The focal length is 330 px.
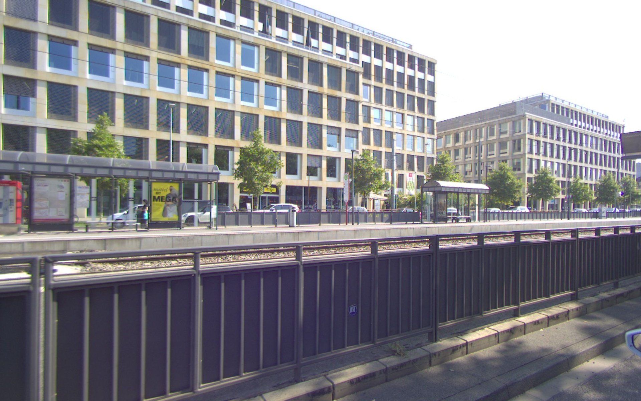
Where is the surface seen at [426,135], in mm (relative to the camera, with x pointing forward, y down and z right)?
(66546, -13105, 21005)

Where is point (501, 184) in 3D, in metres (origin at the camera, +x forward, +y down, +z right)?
(48.34, -2.65, 26.35)

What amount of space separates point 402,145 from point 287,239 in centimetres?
5287

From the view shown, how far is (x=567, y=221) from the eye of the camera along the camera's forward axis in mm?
27309

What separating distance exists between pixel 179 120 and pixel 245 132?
689cm

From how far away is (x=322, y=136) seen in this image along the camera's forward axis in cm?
4088

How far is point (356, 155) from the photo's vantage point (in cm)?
3672

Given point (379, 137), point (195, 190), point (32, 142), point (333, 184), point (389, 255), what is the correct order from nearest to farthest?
point (389, 255)
point (195, 190)
point (32, 142)
point (333, 184)
point (379, 137)

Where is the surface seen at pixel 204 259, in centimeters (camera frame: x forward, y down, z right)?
(929, 152, -334)

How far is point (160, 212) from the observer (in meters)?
15.3

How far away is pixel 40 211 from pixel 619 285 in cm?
1783

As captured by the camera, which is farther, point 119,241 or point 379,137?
point 379,137

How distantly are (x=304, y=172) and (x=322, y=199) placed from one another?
391cm

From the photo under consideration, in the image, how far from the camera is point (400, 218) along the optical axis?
919 inches

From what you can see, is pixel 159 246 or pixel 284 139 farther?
pixel 284 139

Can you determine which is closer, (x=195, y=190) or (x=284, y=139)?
(x=195, y=190)

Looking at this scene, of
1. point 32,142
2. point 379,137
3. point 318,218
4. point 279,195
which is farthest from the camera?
point 379,137

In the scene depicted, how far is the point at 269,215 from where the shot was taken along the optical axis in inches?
720

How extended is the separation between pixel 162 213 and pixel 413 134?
56.6 m

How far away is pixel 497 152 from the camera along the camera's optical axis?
69.5m

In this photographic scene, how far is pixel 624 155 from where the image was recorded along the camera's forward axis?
9976mm

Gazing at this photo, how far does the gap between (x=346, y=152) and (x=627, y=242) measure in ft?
124

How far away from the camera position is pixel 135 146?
30.7 metres
